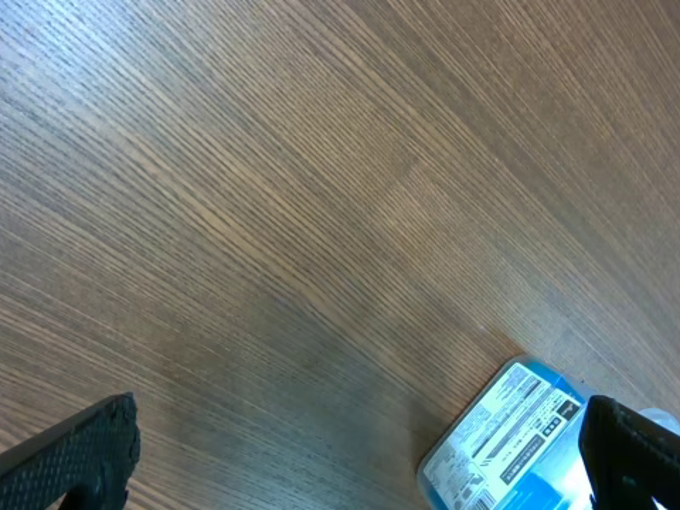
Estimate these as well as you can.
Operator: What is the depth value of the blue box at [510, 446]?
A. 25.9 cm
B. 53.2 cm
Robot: A
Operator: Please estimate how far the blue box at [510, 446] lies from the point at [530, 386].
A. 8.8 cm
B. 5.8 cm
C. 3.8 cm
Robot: C
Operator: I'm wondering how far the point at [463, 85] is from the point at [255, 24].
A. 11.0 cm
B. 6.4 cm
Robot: A
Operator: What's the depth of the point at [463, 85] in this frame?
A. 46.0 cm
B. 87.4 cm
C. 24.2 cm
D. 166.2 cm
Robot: C
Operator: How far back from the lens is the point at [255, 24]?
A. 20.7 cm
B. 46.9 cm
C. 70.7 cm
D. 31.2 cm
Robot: A
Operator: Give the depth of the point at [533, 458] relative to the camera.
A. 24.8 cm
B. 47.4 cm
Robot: A
